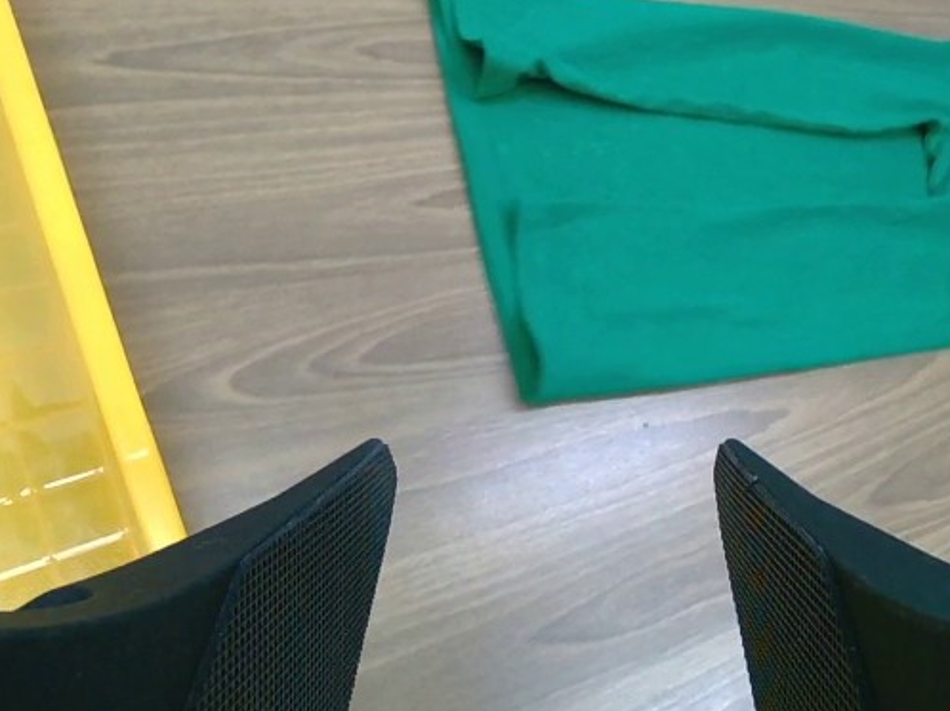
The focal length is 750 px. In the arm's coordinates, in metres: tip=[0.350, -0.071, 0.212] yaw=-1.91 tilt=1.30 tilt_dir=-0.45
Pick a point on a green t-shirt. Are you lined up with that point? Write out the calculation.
Green t-shirt: pixel (722, 191)
Spot straight below the gripper: (397, 563)
Gap right in the image: about 0.176 m
Gap up in the image: about 0.231 m
Image right, in the arm's axes = (cos(yaw), sin(yaw)) = (cos(-1.91), sin(-1.91)) = (-0.333, -0.943)
Image up, in the arm's axes = (-sin(yaw), cos(yaw)) = (0.943, -0.333)
Move = gap right * image right + gap up * image up = 0.176 * (-0.333, -0.943) + 0.231 * (0.943, -0.333) = (0.159, -0.243) m
New position = tip + move = (0.350, -0.071) + (0.159, -0.243) = (0.509, -0.314) m
Distance to move = sqrt(0.159^2 + (-0.243)^2) = 0.290 m
Lined up (within 0.02 m)? 0.290 >= 0.02, so no
